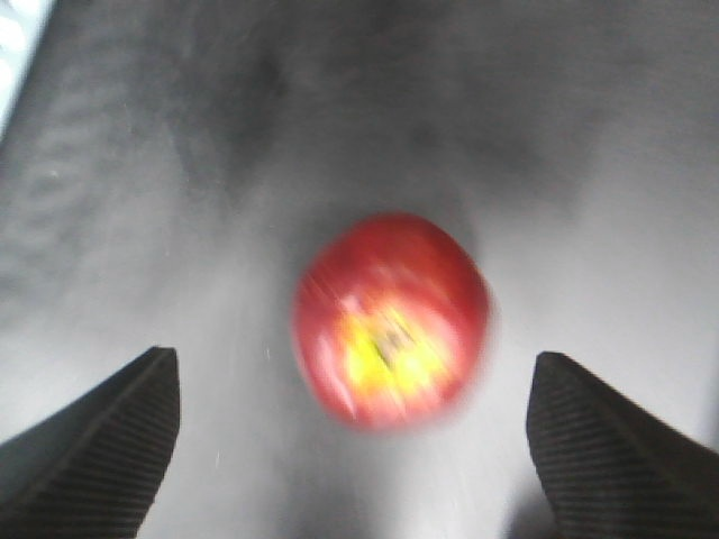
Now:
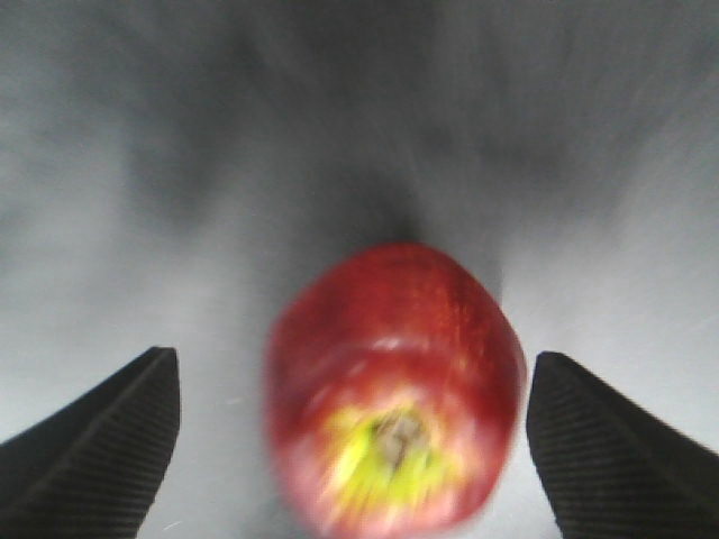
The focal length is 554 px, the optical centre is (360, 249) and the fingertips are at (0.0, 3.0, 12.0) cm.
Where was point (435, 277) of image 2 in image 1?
[414, 229]
